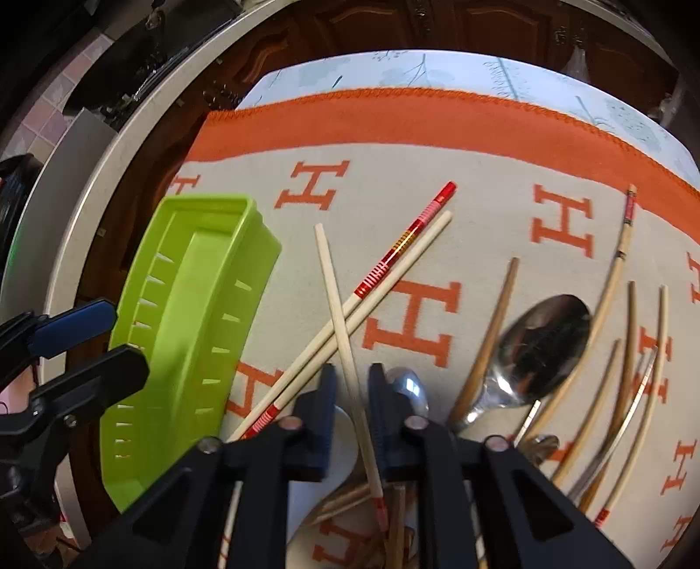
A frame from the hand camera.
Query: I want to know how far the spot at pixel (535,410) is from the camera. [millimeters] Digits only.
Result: 105
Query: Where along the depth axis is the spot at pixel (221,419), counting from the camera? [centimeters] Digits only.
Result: 15.3
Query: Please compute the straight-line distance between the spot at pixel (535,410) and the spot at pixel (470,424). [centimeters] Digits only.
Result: 3.7
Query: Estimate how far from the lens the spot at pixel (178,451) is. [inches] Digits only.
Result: 4.6
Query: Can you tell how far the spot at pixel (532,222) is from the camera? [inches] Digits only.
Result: 5.1
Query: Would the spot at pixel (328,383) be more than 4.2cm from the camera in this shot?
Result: yes
